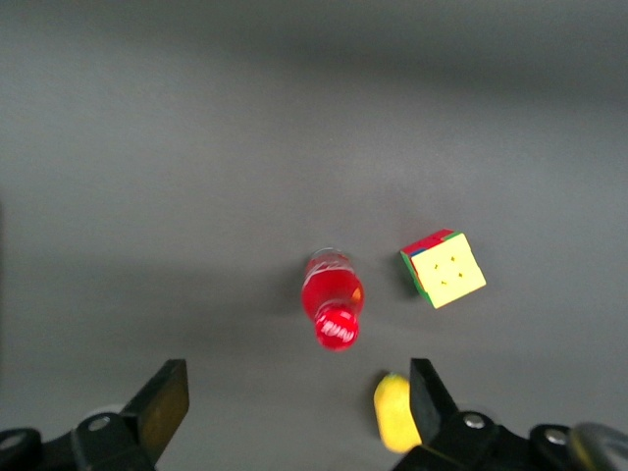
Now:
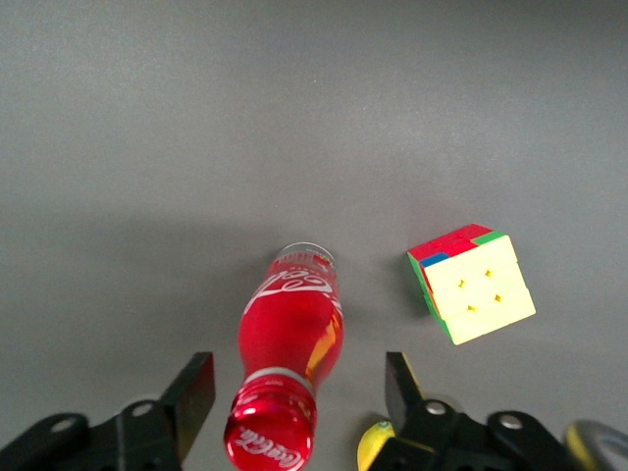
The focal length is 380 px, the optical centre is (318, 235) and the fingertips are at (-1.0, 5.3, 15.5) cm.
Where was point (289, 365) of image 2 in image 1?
[341, 297]
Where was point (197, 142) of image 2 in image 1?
[252, 184]
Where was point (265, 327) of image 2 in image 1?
[322, 287]
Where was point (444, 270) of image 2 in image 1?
[424, 258]
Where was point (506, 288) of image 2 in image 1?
[465, 268]
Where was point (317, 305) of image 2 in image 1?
[348, 276]
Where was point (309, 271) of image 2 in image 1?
[338, 262]
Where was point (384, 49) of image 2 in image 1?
[376, 115]
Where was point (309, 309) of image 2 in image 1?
[344, 279]
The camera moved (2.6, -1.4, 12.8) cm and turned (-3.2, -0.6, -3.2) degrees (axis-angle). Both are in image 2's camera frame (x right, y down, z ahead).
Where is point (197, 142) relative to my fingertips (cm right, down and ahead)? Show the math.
Match in image 1: (252, 184)
Lens distortion: small
With the camera's turn undone = (252, 184) rotated by (3.2, 0.6, 3.2) degrees = (259, 159)
Disparity in x = 259 - 197 = 62 px
Pixels from centre = 259 - 318 = -59 px
Depth = (focal length * move right - pixels from centre * move ahead) / disparity = (380 * 2.6 - (-59) * 12.8) / 62 = (988 - (-755.2)) / 62 = 1743.2 / 62 = 28.1 cm
Right of the camera = (x - centre x) * depth / focal length = (197 - 318) * 28.1 / 380 = -8.9 cm
Down from the camera = (y - centre y) * depth / focal length = (142 - 235) * 28.1 / 380 = -6.9 cm
From the fingertips = (right, down, depth) - fingertips = (-8.9, -6.9, 28.1) - (-1.0, 5.3, 15.5) = (-7.9, -12.2, 12.6) cm
Between the fingers? no
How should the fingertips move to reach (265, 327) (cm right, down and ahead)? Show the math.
Match in image 1: (322, 287)
Lens distortion: small
With the camera's turn undone = (322, 287) rotated by (3.2, 0.6, 3.2) degrees = (324, 266)
Disparity in y = 266 - 327 = -61 px
Pixels from centre = 266 - 235 = 31 px
Depth = (focal length * move down - pixels from centre * move ahead) / disparity = (380 * (-1.4) - 31 * 12.8) / (-61) = (-532 - 396.8) / (-61) = -928.8 / (-61) = 15.2 cm
Right of the camera = (x - centre x) * depth / focal length = (265 - 318) * 15.2 / 380 = -2.1 cm
Down from the camera = (y - centre y) * depth / focal length = (327 - 235) * 15.2 / 380 = 3.7 cm
From the fingertips = (right, down, depth) - fingertips = (-2.1, 3.7, 15.2) - (-1.0, 5.3, 15.5) = (-1.1, -1.6, -0.3) cm
Between the fingers? maybe
